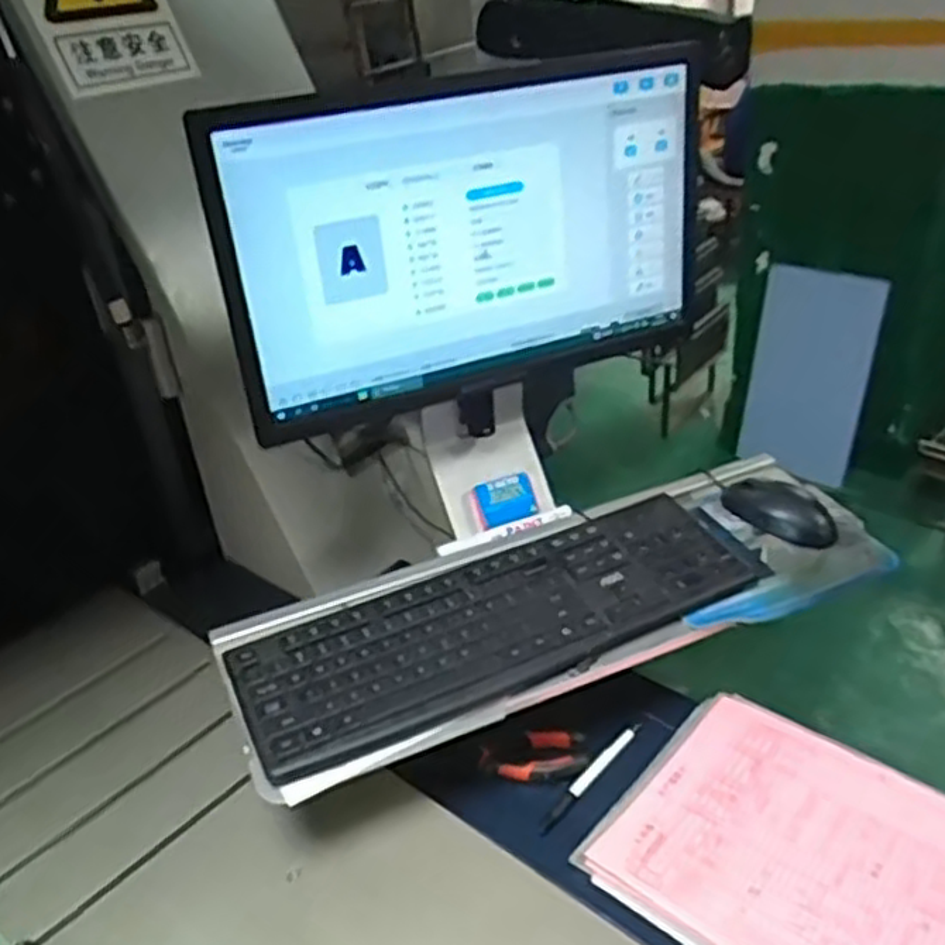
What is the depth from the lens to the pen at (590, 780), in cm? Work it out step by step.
Opposite edges: (640, 723), (541, 829)
Actual size parallel to the image plane ≈ 12.1 cm
Size in the image = √((640 − 541)² + (829 − 723)²) = 145 px
Focal length ≈ 890 px
Depth = focal length × actual size ÷ size in the image = 890 × 12.1 ÷ 145 = 74.3 cm
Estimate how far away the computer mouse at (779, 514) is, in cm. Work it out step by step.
Opposite edges: (721, 489), (838, 535)
Actual size parallel to the image plane ≈ 12.2 cm
Size in the image = √((838 − 721)² + (535 − 489)²) = 126 px
Depth = focal length × actual size ÷ size in the image = 890 × 12.2 ÷ 126 = 86.2 cm
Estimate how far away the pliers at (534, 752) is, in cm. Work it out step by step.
Opposite edges: (478, 762), (589, 757)
Actual size parallel to the image plane ≈ 9.5 cm
Size in the image = √((589 − 478)² + (762 − 757)²) = 111 px
Depth = focal length × actual size ÷ size in the image = 890 × 9.5 ÷ 111 = 76.2 cm
